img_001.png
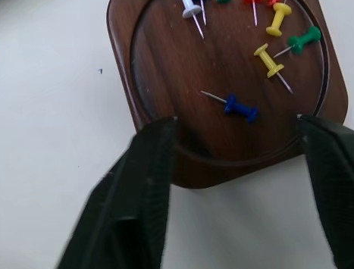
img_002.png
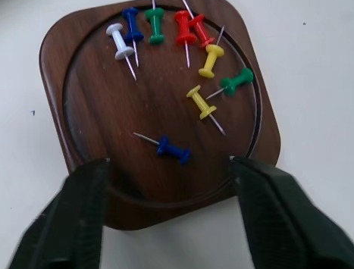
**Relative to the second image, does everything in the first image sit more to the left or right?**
right

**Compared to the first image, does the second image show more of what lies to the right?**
yes

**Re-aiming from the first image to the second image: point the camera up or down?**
up

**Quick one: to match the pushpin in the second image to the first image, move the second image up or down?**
up

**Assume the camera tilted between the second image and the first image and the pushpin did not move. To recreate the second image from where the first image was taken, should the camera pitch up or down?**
up

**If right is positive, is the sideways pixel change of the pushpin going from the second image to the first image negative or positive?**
positive

